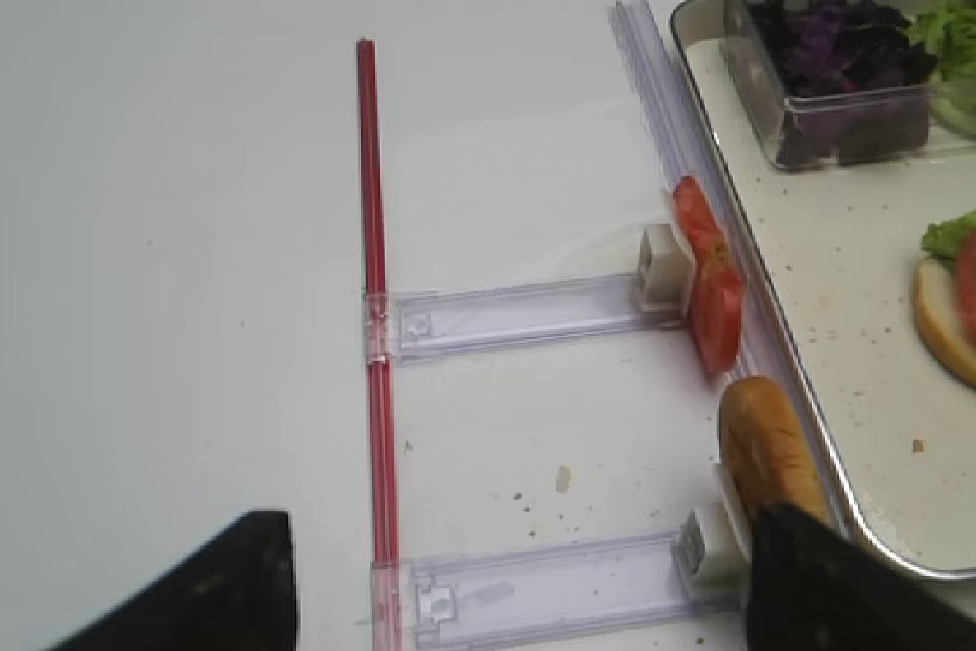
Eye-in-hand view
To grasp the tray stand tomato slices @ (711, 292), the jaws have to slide right.
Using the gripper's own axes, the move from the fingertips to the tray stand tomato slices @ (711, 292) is 84 mm right, 29 mm down and 242 mm forward.
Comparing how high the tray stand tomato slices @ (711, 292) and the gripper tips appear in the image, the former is higher.
